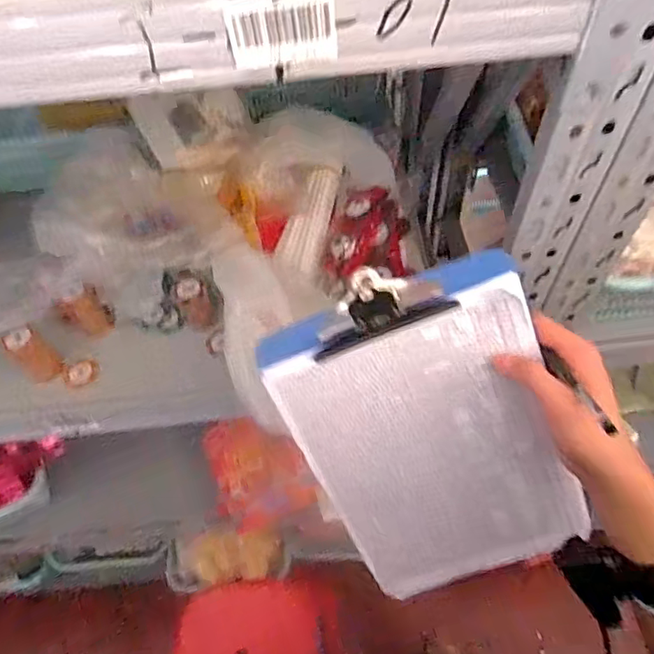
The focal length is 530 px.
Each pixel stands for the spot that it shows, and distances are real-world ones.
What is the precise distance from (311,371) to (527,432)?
19.1 centimetres

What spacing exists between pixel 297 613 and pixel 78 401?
2.206 feet

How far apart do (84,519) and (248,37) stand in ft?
4.58

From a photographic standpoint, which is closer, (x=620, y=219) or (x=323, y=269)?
(x=620, y=219)

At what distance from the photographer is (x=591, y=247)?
1.449 ft

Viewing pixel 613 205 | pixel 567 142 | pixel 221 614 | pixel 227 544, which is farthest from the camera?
pixel 227 544

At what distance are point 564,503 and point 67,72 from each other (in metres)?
0.51

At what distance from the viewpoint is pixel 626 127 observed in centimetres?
33.5

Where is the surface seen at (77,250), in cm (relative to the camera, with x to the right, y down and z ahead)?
(-26.4, -8.1, 56.0)

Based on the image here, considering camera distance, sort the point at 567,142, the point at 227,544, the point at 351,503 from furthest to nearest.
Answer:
the point at 227,544 → the point at 351,503 → the point at 567,142

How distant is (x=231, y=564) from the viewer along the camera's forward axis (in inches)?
48.41

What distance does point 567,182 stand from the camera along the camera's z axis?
37.1 cm

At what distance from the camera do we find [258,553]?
4.109ft

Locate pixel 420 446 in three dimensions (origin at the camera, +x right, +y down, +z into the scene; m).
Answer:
(0.081, 0.103, 0.456)

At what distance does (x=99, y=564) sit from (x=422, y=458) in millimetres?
1247

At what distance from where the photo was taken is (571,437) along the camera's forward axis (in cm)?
39.1

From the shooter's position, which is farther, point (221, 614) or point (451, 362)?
point (221, 614)

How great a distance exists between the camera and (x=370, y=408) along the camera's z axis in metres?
0.44

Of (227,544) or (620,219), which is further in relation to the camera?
(227,544)

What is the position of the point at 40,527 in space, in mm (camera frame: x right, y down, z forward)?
(-714, 498, 1320)

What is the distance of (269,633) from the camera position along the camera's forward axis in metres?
1.02

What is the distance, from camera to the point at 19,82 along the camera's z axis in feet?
0.94

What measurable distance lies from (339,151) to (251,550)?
0.94m
